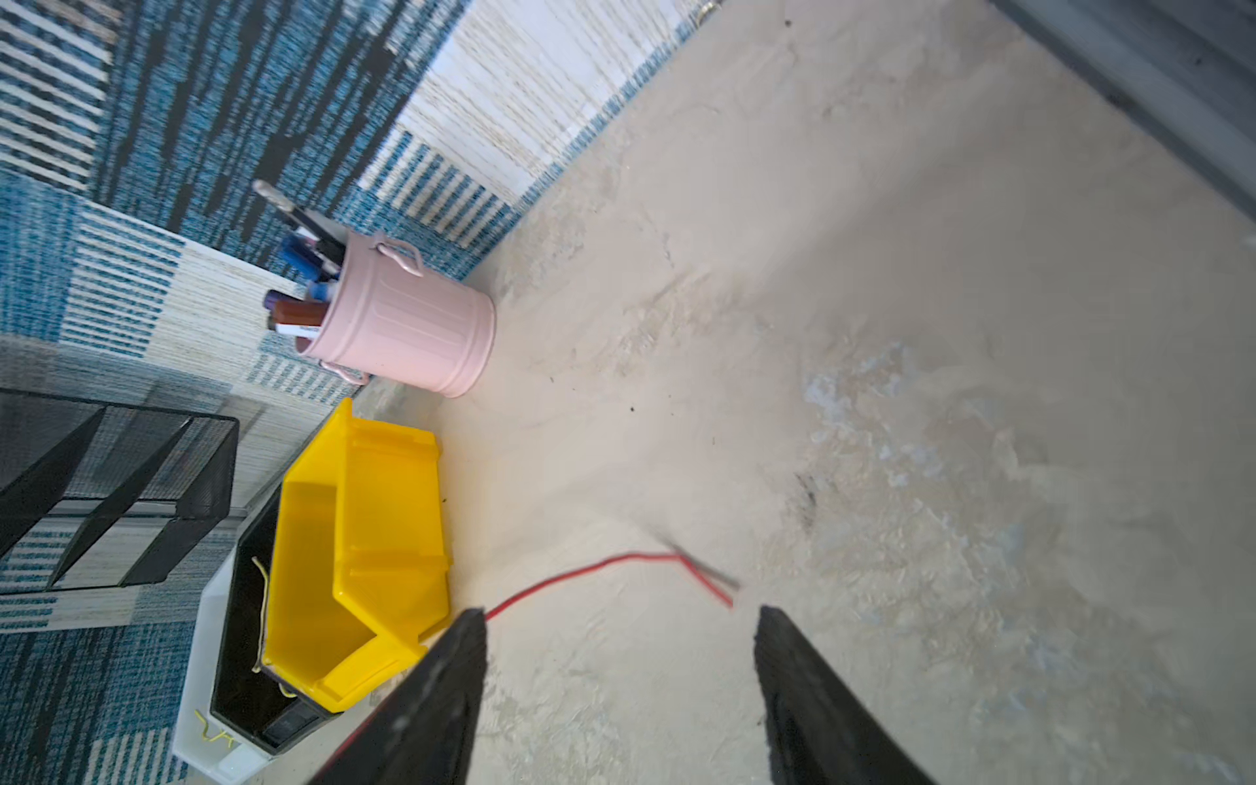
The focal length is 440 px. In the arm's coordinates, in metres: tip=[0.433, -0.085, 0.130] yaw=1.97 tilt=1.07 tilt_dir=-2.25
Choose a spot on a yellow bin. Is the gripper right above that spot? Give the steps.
Yellow bin: at (360, 565)
Where the gripper would land: (801, 617)
Gap right in the picture ≈ -0.244 m
Gap up in the picture ≈ 0.024 m
Picture right, in the arm's axes = (cos(yaw), sin(yaw)) = (cos(1.97), sin(1.97)) = (-0.389, 0.921)
Picture up, in the arm's axes = (-sin(yaw), cos(yaw)) = (-0.921, -0.389)
Move = gap right · picture right + gap up · picture up = -0.244 · (-0.389, 0.921) + 0.024 · (-0.921, -0.389) = (0.073, -0.234) m
Target = tip + move = (0.433, -0.085) + (0.073, -0.234) = (0.506, -0.319) m
Distance to move = √(0.073² + (-0.234)²) = 0.245 m
Lined up (within 0.02 m)? 0.245 ≥ 0.02, so no
